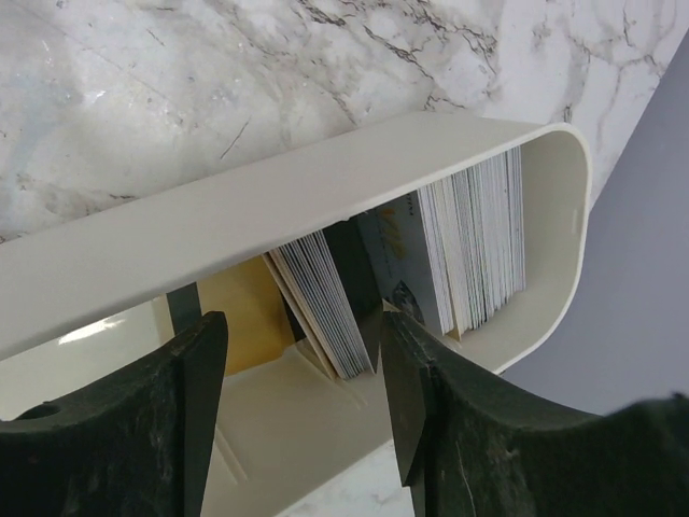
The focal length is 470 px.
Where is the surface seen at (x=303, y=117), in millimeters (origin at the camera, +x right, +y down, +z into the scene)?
(-18, -60, 200)

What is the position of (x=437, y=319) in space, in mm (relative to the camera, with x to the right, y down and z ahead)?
(41, 27, 208)

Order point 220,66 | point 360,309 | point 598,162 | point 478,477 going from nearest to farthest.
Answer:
point 478,477 < point 220,66 < point 360,309 < point 598,162

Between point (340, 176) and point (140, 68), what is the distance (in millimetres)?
79

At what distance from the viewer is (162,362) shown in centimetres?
9.7

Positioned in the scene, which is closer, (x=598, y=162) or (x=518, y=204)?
(x=518, y=204)

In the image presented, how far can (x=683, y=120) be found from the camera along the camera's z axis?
364 millimetres

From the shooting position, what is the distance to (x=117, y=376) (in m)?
0.091

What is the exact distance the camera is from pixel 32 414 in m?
0.068

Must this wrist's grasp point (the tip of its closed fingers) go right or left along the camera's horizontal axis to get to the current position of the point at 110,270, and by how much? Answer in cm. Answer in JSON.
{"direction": "left", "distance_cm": 4.9}

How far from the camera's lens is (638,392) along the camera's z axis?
13.11 inches

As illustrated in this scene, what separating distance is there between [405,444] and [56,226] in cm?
13.6

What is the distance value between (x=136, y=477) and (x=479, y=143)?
14.6 cm

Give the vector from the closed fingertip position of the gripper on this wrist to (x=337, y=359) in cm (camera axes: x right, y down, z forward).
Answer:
(1.0, 2.3, 4.8)

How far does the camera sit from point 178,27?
0.161 m

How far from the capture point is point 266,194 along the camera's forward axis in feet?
0.505

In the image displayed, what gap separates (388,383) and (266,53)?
0.133m

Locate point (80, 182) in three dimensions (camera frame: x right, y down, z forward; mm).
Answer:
(-93, -27, 159)

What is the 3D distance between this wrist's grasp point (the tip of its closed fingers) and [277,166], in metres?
0.065

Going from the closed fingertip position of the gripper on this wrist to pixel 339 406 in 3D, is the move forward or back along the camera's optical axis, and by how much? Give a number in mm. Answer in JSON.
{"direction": "forward", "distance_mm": 44}

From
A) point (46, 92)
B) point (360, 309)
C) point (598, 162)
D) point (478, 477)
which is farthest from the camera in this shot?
point (598, 162)

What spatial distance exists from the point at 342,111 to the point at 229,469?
6.13 inches

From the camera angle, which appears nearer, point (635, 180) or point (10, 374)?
point (10, 374)

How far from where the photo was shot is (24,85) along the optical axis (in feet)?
0.465

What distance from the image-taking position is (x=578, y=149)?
0.622 ft

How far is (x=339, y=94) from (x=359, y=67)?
1.5cm

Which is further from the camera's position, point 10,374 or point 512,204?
point 512,204
